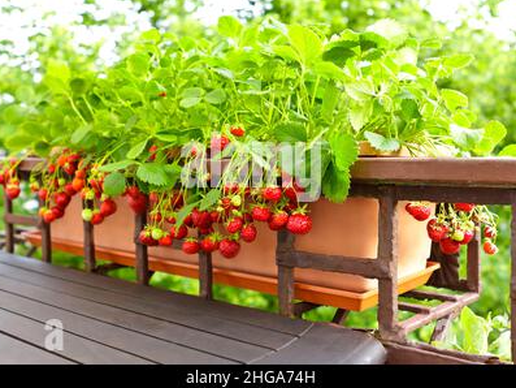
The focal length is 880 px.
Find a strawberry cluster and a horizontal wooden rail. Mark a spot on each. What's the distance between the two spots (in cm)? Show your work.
Strawberry cluster: at (220, 218), depth: about 150.5 cm
Horizontal wooden rail: at (334, 263), depth: about 145.4 cm
Gap across the image: about 20.5 cm
Depth gap = 150.5 - 145.4 = 5.1 cm
Distance = sqrt(gap across the image^2 + depth gap^2) = sqrt(20.5^2 + 5.1^2) = 21.1 cm
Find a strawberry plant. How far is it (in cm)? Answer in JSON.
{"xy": [243, 130], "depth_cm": 149.0}
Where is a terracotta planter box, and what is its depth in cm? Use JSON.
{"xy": [260, 254], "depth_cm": 160.1}
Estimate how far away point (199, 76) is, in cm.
157.2
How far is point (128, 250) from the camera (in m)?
1.90
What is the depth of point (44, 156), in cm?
191.1
